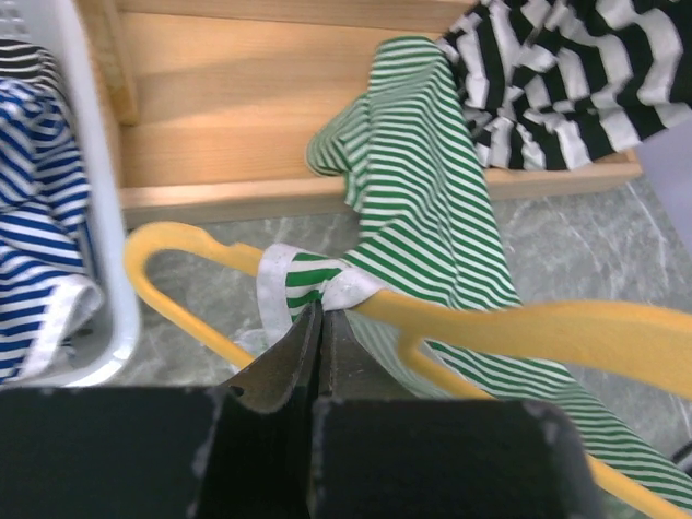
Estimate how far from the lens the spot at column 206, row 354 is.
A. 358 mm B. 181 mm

A. 358 mm

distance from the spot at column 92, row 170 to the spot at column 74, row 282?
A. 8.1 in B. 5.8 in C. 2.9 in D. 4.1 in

C. 2.9 in

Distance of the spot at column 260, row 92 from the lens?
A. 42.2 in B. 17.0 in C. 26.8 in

B. 17.0 in

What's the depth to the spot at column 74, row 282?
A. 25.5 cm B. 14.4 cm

A. 25.5 cm

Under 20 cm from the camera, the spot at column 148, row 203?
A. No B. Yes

A. No

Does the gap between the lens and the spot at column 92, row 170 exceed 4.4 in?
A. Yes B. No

A. Yes

